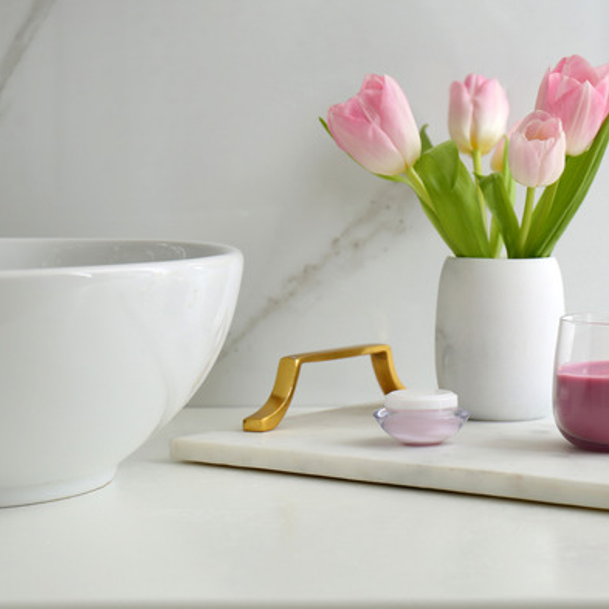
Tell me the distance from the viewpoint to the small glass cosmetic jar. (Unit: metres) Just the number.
1.20

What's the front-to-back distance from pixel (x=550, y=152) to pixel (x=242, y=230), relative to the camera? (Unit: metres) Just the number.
0.22

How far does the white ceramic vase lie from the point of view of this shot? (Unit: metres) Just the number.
1.32

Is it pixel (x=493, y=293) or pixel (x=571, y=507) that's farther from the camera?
pixel (x=493, y=293)

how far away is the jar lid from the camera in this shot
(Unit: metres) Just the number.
1.21

